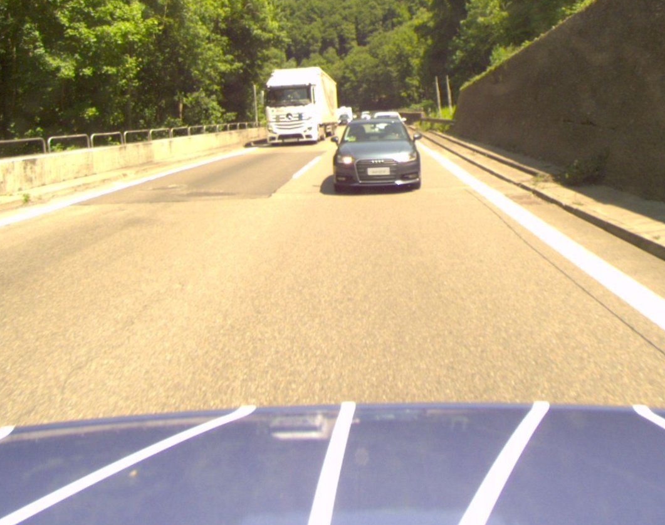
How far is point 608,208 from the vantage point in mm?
7835

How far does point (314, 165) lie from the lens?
707 inches

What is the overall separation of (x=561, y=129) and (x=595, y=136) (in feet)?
6.84

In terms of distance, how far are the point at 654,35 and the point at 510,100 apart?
8.92m

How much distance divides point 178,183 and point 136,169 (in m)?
3.72

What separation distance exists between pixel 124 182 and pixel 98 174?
81cm

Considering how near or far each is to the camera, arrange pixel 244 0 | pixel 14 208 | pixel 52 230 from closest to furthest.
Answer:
1. pixel 52 230
2. pixel 14 208
3. pixel 244 0

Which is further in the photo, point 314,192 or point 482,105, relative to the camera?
point 482,105

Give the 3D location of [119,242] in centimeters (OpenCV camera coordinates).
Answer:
(-291, -32, 813)

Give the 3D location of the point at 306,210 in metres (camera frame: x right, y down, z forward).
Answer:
(-0.43, -0.93, 9.93)

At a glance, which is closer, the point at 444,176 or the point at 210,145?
the point at 444,176

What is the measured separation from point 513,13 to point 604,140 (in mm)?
51098

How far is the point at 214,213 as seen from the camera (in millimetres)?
10159

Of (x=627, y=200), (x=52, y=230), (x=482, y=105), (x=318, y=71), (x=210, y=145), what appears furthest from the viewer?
(x=318, y=71)

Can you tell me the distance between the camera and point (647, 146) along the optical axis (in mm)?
8077

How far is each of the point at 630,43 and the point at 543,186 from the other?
2.90 m

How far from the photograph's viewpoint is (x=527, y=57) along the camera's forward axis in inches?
638

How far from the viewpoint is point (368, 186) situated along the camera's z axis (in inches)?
472

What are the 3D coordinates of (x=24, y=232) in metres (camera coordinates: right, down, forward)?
(-4.82, -0.54, 9.28)

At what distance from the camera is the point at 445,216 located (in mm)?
8440

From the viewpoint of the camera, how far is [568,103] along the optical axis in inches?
463

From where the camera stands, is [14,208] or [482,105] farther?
[482,105]

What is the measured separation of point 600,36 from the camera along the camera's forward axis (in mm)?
10571
